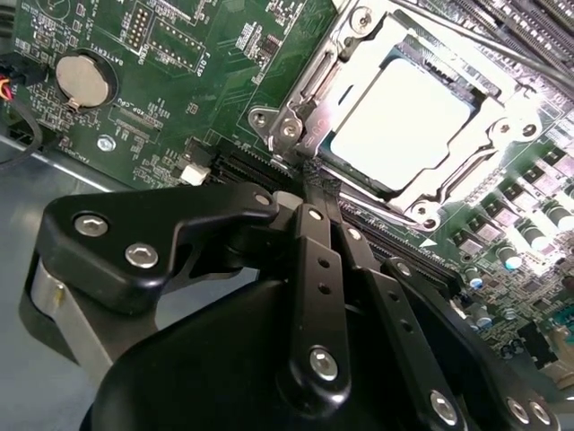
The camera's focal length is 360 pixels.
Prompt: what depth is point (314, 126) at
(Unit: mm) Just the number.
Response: 140

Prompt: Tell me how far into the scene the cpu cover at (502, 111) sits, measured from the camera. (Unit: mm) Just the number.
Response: 134

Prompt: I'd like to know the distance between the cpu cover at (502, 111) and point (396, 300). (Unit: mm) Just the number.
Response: 91

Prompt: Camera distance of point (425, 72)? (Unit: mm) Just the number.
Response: 126

